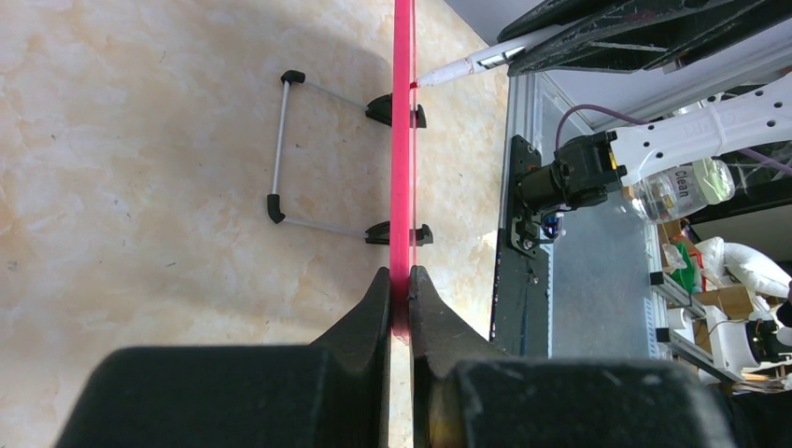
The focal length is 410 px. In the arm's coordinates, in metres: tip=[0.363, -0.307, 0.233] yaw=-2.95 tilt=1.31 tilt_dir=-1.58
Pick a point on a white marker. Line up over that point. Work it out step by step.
White marker: pixel (493, 56)
Spot straight below the gripper: (234, 331)
Offset right in the picture ~ 0.040 m
Offset up in the picture ~ 0.112 m
Picture right, in the arm's axes = (cos(yaw), sin(yaw)) = (cos(-2.95), sin(-2.95)) = (-0.982, -0.190)
Picture up, in the arm's axes = (-sin(yaw), cos(yaw)) = (0.190, -0.982)
Move = offset right * picture right + offset up * picture up = 0.040 * (-0.982, -0.190) + 0.112 * (0.190, -0.982) = (-0.018, -0.118) m
New position = tip + move = (0.363, -0.307) + (-0.018, -0.118) = (0.345, -0.425) m
Distance to move = sqrt((-0.018)**2 + (-0.118)**2) = 0.119 m
Lined up before the move (within 0.02 m)? 0.119 >= 0.02, so no
